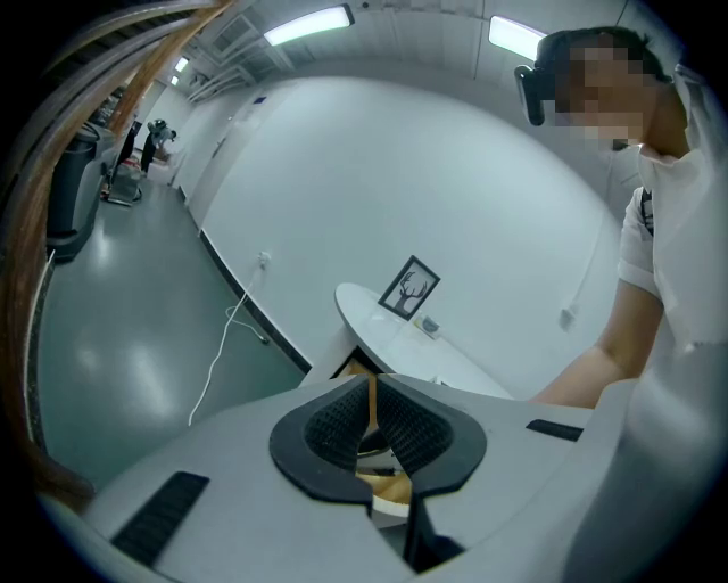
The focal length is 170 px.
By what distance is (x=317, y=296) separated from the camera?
1.01 meters

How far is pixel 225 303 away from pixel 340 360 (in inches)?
45.45

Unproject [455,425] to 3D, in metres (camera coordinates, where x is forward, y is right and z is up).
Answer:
(0.050, 0.032, -0.050)

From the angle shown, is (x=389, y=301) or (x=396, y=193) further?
(x=396, y=193)

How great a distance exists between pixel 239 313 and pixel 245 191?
42.58 inches

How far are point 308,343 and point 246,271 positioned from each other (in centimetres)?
77.7

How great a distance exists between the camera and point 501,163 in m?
0.71

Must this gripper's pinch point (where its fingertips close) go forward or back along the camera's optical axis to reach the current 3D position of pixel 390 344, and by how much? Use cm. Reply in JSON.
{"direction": "forward", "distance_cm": 24.0}

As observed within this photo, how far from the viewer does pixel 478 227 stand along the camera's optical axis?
0.77m

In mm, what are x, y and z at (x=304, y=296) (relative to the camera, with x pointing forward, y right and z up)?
(1033, -400, -37)

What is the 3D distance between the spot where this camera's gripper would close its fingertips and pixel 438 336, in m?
0.61

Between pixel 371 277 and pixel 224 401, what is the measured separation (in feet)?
3.09

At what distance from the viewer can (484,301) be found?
76.9 cm

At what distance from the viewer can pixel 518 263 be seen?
71.8cm

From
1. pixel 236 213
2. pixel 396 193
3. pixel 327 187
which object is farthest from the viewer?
pixel 236 213

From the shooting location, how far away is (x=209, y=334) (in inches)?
30.55

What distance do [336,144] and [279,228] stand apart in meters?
0.72

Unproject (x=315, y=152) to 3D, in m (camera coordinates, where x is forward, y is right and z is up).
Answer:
(1.029, -0.386, 1.014)

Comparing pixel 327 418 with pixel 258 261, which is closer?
pixel 327 418

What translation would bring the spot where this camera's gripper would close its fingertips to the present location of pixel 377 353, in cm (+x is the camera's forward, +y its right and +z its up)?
(16.8, 0.6, -5.2)

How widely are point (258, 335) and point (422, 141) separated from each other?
1.63 m

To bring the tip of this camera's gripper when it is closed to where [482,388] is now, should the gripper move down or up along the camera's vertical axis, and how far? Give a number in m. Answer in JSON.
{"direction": "down", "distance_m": 0.285}

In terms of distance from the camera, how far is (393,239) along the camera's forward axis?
88.9 centimetres

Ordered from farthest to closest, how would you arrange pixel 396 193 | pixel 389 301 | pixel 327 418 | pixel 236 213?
pixel 236 213, pixel 396 193, pixel 389 301, pixel 327 418

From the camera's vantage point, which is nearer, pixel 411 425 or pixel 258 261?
pixel 411 425

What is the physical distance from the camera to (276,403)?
6.6 cm

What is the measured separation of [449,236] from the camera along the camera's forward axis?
31.93 inches
